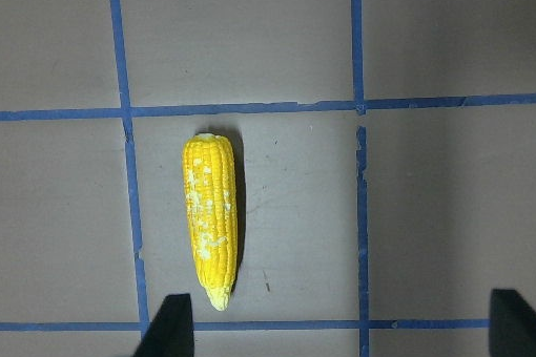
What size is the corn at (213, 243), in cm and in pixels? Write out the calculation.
Actual size ≈ 18.4 cm
Edges: (205, 133), (219, 310)
Size in pixels = √((219 − 205)² + (310 − 133)²) = 178 px
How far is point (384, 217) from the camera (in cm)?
50.1
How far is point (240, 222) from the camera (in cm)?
50.8
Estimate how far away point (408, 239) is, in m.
0.50
